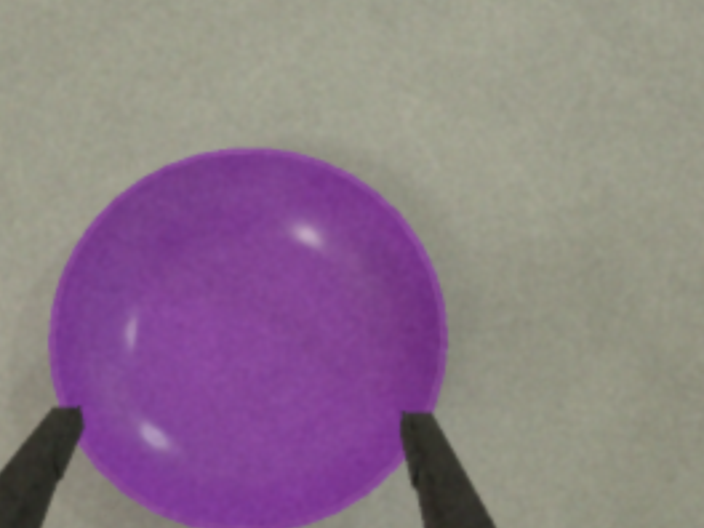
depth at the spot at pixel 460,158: 11.5 inches.
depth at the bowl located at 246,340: 9.7 inches.
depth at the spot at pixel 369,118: 11.6 inches.
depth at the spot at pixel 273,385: 9.5 inches.
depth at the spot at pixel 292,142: 11.2 inches.
